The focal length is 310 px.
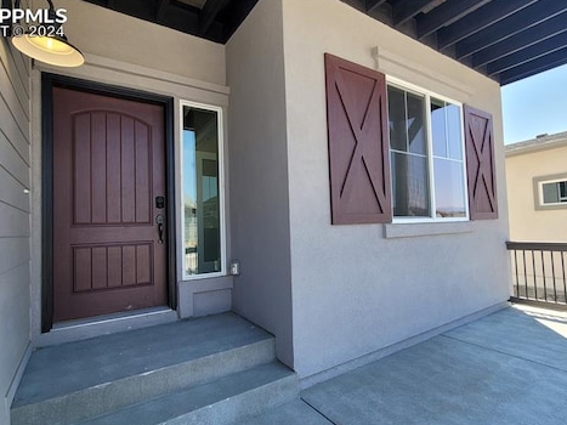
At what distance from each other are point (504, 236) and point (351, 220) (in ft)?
10.1

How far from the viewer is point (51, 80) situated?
8.69 feet

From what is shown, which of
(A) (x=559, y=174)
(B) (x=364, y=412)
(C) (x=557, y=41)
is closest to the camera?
(B) (x=364, y=412)

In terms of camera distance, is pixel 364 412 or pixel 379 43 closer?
pixel 364 412

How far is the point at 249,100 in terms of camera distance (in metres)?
2.96

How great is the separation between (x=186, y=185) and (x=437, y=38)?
11.0ft

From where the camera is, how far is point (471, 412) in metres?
1.95

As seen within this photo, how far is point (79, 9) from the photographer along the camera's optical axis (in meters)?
2.77

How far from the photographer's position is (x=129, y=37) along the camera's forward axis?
296 cm

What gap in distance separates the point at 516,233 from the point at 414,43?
6248 mm

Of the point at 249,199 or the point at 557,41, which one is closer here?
the point at 249,199

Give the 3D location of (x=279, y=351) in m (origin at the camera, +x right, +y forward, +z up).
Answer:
(-0.02, 2.46, -1.09)

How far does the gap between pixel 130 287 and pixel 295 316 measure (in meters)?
1.60

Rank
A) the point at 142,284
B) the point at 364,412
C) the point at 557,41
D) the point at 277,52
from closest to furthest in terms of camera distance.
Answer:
the point at 364,412 < the point at 277,52 < the point at 142,284 < the point at 557,41

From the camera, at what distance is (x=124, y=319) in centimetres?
276

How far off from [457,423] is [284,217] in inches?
68.7

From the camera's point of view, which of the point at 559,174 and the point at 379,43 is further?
the point at 559,174

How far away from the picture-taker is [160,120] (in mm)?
3150

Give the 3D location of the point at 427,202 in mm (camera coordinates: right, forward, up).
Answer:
(1647, 3448, 119)

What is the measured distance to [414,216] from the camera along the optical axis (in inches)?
130

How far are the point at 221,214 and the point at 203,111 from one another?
1.07m

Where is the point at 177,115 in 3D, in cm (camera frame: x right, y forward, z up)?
(-101, 311, 93)

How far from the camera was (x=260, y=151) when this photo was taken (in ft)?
9.08
